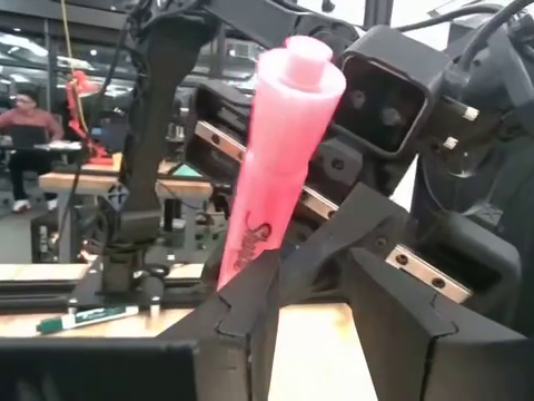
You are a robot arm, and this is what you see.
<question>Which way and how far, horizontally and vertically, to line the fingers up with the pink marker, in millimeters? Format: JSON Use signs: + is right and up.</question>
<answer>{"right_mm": -7, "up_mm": 54}</answer>
